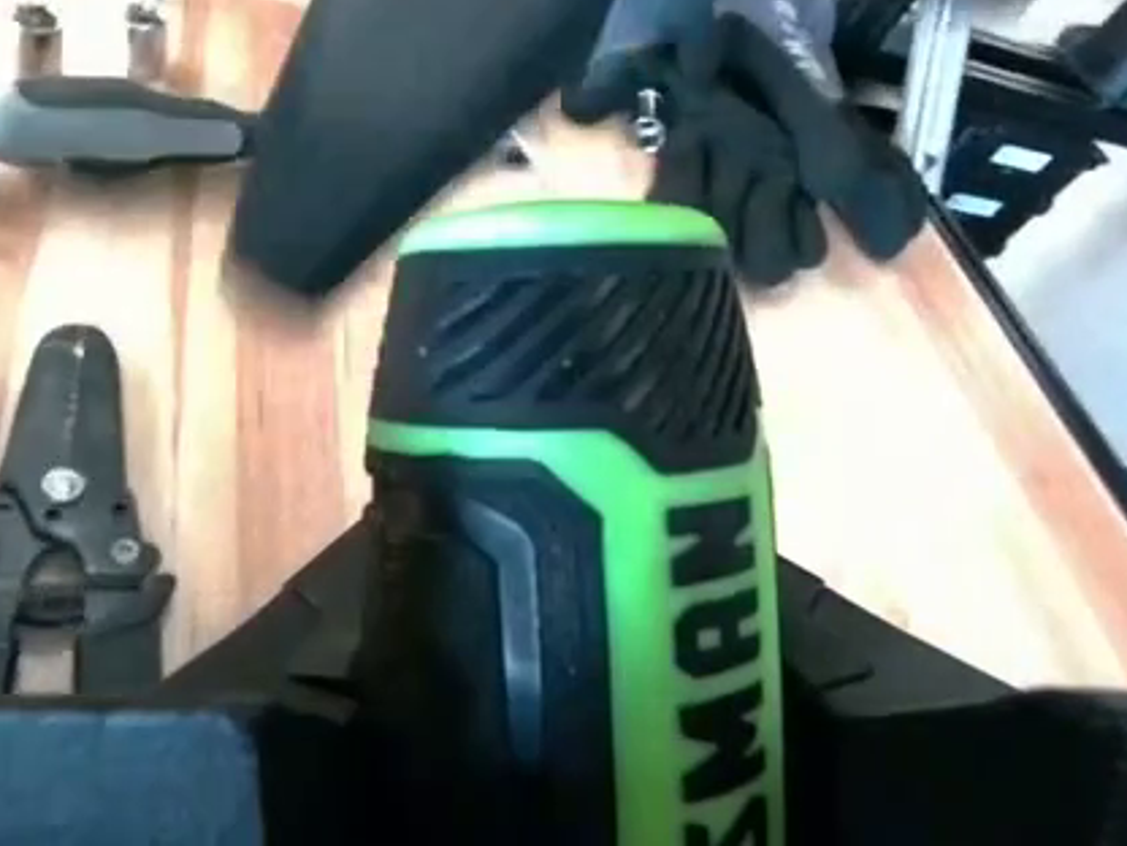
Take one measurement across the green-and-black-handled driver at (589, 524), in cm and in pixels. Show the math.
True size: about 2.6 cm
Edges: (375, 524), (770, 524)
Size in pixels = 770 - 375 = 395 px
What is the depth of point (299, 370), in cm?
25.8
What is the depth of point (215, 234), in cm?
28.0
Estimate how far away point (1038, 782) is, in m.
0.04
